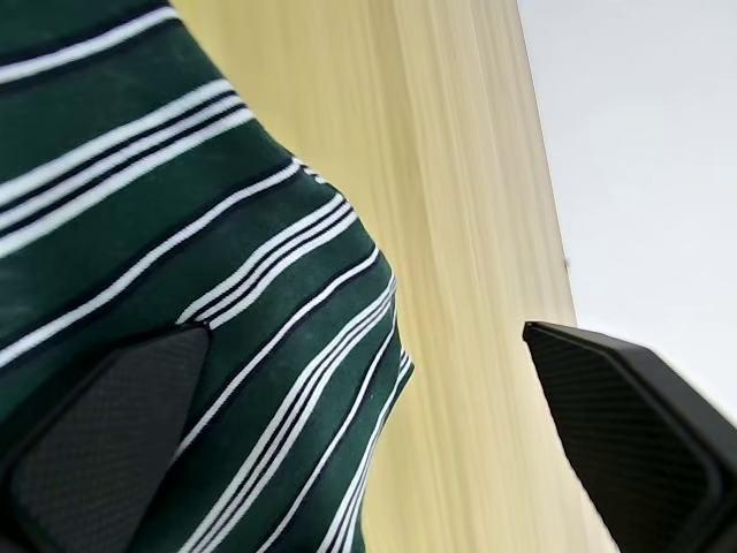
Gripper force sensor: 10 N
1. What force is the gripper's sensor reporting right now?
10 N
2. Give the depth of the surface at [45, 96] relative to the camera. (Unit: inches) Number only.
2.8
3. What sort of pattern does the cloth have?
White and dark stripes on green
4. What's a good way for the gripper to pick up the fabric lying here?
Pinch a fold and lift gently
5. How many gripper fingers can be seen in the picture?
Two
